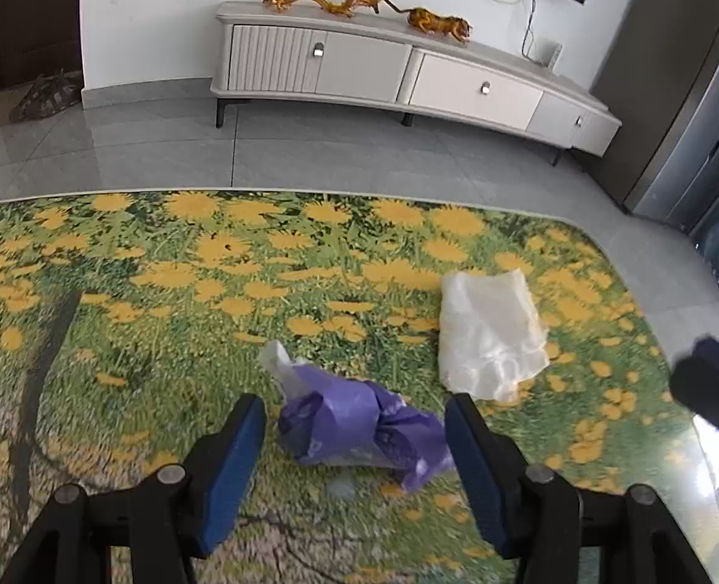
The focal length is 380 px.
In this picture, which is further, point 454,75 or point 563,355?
point 454,75

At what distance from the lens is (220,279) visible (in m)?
0.177

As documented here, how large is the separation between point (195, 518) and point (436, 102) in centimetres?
142.7

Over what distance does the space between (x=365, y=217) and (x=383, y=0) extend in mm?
1324

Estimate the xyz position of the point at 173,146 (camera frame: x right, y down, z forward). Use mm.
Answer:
(-585, -465, 1025)

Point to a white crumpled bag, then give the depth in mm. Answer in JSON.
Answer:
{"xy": [488, 333], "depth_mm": 176}

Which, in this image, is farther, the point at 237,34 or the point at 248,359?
the point at 237,34

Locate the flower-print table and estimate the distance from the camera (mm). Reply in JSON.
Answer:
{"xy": [55, 318], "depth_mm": 139}

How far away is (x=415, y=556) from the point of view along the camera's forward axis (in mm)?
114

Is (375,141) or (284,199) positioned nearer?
(284,199)

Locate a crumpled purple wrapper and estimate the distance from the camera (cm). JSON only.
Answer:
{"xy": [356, 428], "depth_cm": 11.2}

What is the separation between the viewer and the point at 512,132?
1401mm

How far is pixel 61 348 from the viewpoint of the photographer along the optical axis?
131 mm

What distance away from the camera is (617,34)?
4.208 ft

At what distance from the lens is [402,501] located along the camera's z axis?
127 mm

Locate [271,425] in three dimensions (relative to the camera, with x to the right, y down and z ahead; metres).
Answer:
(-0.034, 0.052, 0.138)

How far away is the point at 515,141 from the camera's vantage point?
1652 mm

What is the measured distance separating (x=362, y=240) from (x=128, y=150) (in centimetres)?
113.7

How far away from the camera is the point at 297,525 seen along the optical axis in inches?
4.49

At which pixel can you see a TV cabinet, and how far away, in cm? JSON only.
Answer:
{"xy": [405, 72], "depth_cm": 112.2}

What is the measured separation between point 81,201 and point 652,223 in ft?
7.661
